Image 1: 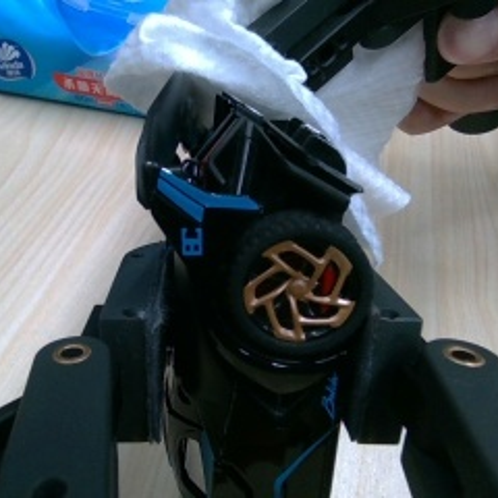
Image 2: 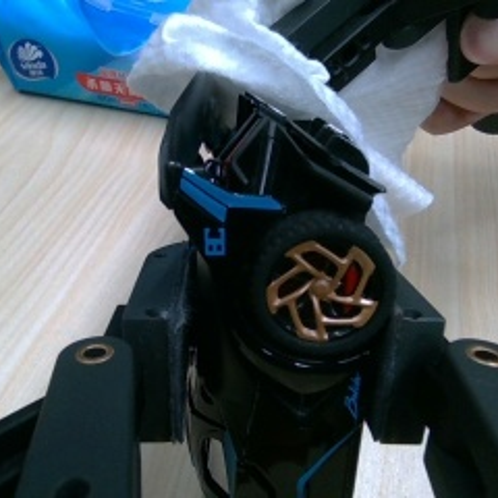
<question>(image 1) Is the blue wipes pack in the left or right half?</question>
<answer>left</answer>
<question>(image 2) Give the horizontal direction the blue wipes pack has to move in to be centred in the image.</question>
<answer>right</answer>
